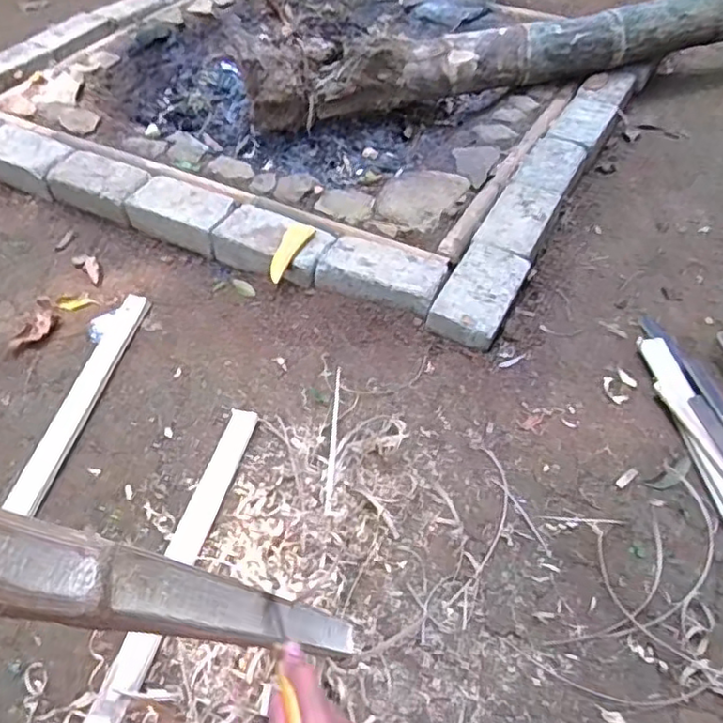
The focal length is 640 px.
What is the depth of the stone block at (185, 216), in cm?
123.6
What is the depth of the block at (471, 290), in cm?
105.0
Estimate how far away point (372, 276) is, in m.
1.056
